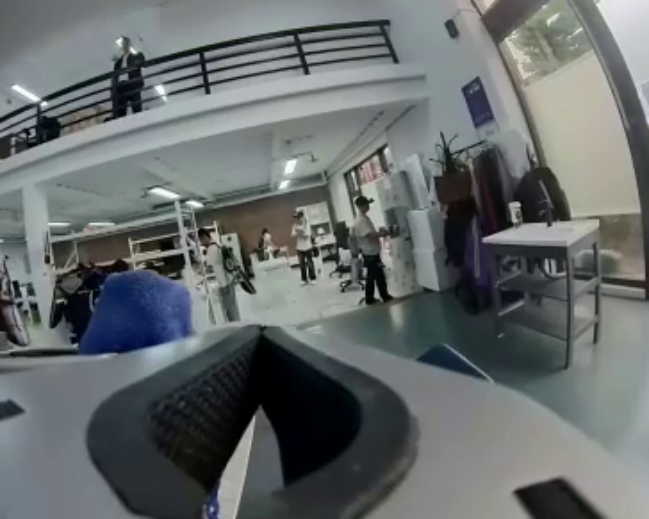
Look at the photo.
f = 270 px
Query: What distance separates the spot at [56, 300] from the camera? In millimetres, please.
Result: Close to 1713 mm.
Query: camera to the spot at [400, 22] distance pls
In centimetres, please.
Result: About 272.8 cm.
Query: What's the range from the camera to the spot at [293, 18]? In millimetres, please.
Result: Roughly 2748 mm.
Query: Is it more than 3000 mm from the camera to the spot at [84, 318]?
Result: Nope.
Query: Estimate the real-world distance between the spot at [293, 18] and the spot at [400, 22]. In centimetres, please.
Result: 146.5 cm
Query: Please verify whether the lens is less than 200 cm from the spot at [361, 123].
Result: Nope.
